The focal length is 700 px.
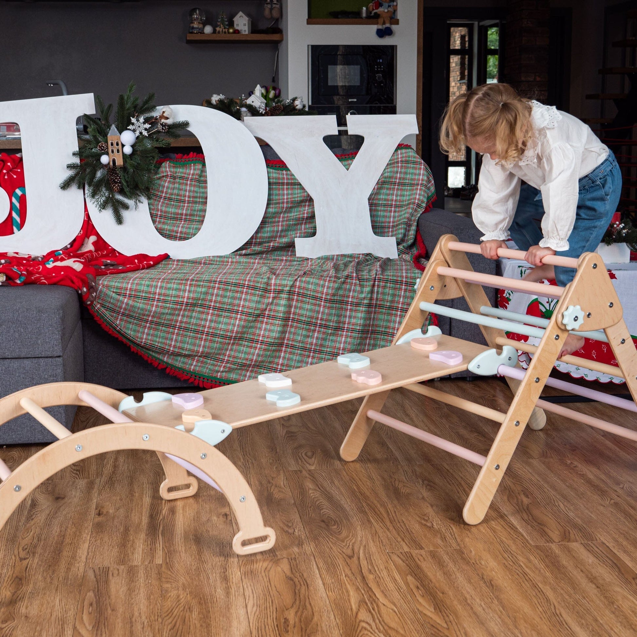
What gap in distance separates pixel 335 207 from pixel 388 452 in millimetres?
1191

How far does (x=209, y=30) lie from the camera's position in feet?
17.5

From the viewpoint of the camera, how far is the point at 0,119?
105 inches

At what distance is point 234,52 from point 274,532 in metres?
4.89

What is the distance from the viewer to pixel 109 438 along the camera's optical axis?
1.26m

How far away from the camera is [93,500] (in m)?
1.73

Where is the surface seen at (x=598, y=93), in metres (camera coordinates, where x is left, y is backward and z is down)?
(-2.71, -6.72, -2.17)

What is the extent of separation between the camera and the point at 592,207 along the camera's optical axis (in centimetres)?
192

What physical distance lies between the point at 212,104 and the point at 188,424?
2.43m

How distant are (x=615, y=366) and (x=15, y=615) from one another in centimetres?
166

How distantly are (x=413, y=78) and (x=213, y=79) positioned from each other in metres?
1.71

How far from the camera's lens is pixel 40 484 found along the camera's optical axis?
1.84m

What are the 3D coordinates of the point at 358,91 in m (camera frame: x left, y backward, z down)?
(-0.28, -4.91, -1.60)

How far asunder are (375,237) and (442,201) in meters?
4.46

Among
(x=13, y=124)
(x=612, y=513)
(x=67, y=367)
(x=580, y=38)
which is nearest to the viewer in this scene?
(x=612, y=513)

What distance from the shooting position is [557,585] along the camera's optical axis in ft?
4.43

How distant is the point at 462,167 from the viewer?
8.47 m

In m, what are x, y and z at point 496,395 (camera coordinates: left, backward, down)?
(-0.63, -2.46, 0.27)

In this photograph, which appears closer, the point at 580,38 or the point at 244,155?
the point at 244,155

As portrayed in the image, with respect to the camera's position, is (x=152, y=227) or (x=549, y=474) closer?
(x=549, y=474)

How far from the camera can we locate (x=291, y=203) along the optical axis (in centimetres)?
290

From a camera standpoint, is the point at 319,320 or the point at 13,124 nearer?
the point at 319,320

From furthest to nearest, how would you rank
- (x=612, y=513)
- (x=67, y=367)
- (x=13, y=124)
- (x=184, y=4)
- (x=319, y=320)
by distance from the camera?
(x=184, y=4), (x=13, y=124), (x=319, y=320), (x=67, y=367), (x=612, y=513)
